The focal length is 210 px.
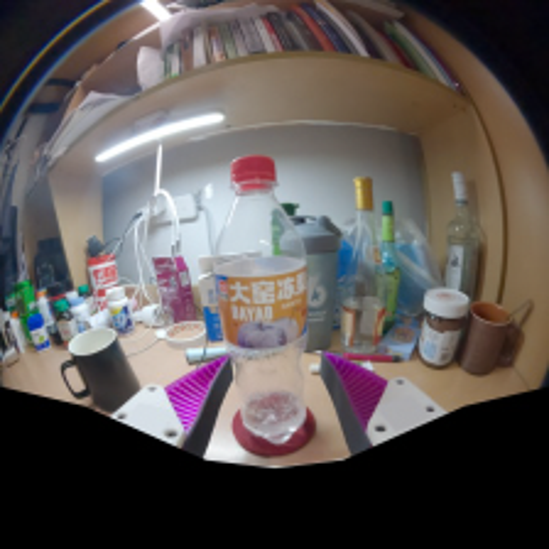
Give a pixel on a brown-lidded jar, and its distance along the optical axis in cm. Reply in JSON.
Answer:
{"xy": [442, 327], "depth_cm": 22.7}

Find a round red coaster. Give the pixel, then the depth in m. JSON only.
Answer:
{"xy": [253, 444], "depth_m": 0.166}

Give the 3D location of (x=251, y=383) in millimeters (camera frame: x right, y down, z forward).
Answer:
(-16, 74, 129)

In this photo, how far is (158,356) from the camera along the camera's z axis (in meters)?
0.338

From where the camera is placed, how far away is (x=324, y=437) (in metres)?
0.174

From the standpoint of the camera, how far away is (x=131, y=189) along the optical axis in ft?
1.910

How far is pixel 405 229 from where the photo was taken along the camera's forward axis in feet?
1.154

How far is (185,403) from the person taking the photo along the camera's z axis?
8.1cm

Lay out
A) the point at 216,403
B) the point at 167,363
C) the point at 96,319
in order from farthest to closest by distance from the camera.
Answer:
1. the point at 96,319
2. the point at 167,363
3. the point at 216,403

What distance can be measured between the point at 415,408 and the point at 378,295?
25.4 cm

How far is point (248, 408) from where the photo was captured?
0.138 meters

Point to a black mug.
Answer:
[99, 368]

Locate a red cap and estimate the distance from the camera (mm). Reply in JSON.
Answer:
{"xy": [251, 175], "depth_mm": 112}

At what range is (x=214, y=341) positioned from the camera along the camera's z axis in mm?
395

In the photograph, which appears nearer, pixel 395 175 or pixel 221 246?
pixel 221 246

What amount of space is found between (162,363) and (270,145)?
0.612 meters

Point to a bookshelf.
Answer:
[270,37]

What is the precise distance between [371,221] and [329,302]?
14.3cm

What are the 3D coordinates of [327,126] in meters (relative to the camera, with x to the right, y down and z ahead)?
(0.154, -0.442, 0.518)

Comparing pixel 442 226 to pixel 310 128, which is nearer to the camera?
pixel 442 226

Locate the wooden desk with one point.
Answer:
(447, 386)

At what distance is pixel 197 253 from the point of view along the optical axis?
0.641 m

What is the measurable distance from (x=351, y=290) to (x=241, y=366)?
23.7 centimetres
